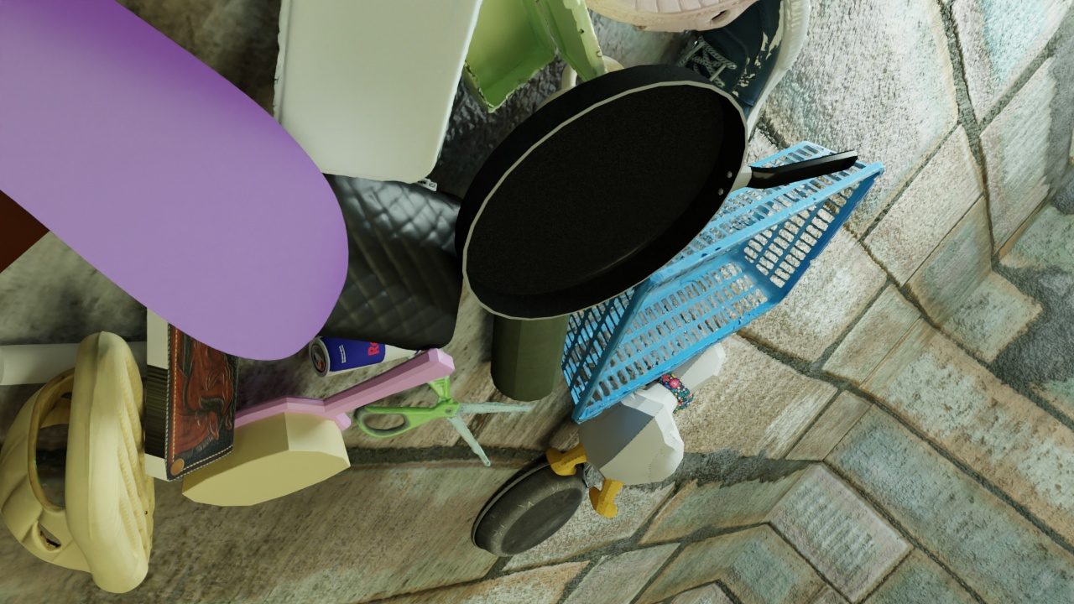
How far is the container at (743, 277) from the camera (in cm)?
83.8
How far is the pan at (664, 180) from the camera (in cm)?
57.7
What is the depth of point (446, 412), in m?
0.714
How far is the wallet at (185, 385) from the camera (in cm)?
50.0
